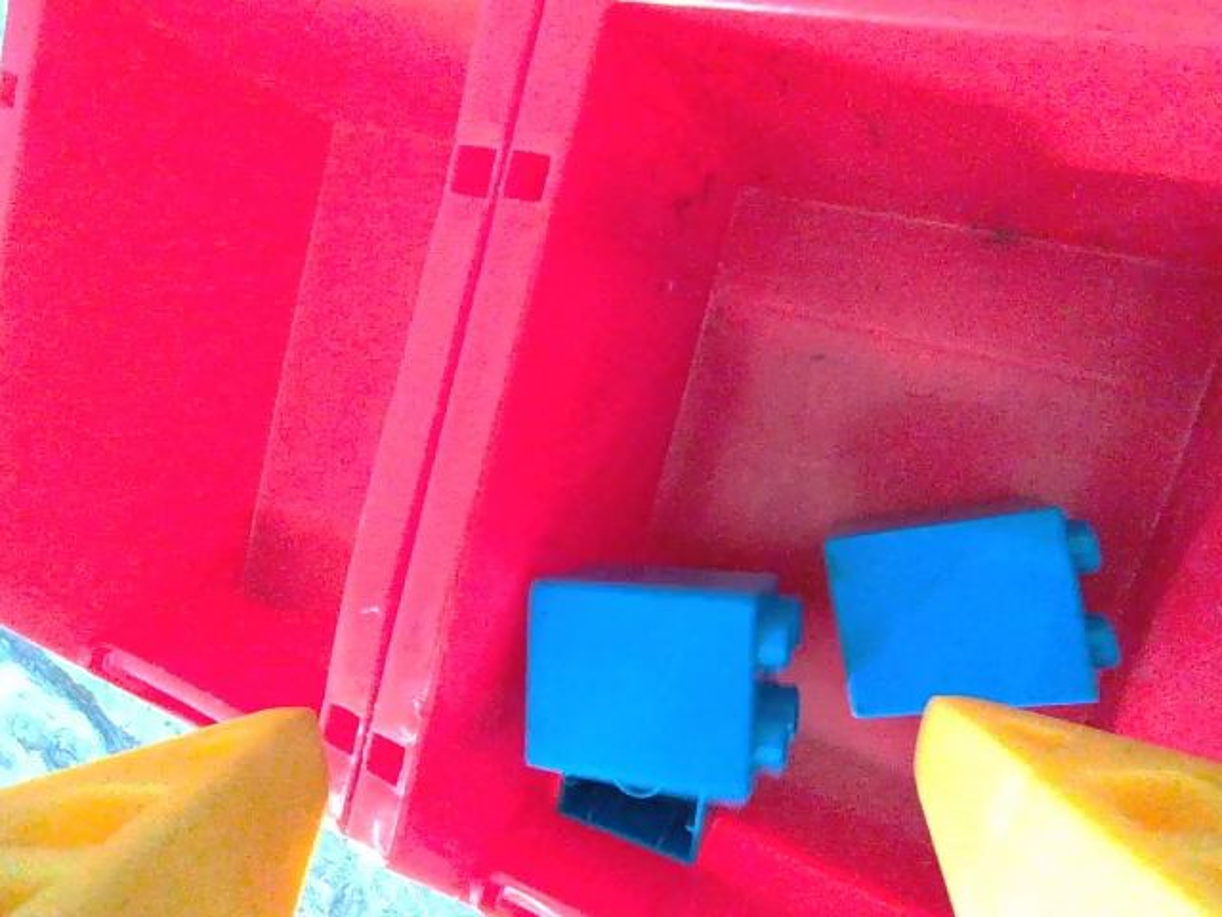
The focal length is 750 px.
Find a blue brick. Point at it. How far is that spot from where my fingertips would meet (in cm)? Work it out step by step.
Where the fingertips would meet: at (621, 741), depth: about 9.3 cm
Blue brick: at (965, 606), depth: about 12.5 cm
Forward = object depth - fingertip depth = 12.5 - 9.3 = 3.2 cm
Right of the fingertips: about 5.8 cm
Down from the fingertips: about -1.1 cm
Straight-line distance = sqrt(forward^2 + right^2 + down^2) = sqrt(3.2^2 + 5.8^2 + (-1.1)^2) = 6.7 cm
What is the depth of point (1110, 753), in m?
0.074
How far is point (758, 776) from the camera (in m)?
0.169
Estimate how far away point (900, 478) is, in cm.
15.6
